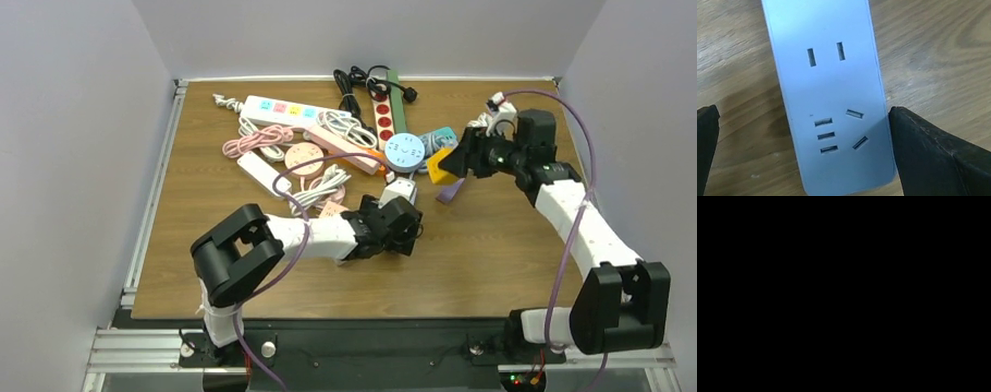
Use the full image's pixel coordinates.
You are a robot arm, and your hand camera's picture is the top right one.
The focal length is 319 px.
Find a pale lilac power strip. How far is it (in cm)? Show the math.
Position in the image: (825, 58)
Edges: (770, 41), (871, 20)
Span in pixels = sqrt((871 - 770)**2 + (41 - 20)**2) = 103 px
Physical span ~ 4.2 cm
Distance from the camera = focal length * physical span / span in pixels = 319 * 4.2 / 103 = 13.0 cm
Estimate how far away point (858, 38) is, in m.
0.131
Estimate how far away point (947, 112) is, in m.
0.172
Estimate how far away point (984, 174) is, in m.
0.069
